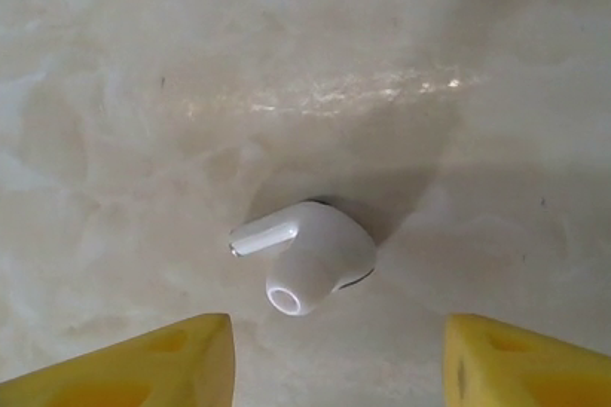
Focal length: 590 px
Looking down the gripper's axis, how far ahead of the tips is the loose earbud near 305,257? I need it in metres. 0.019 m
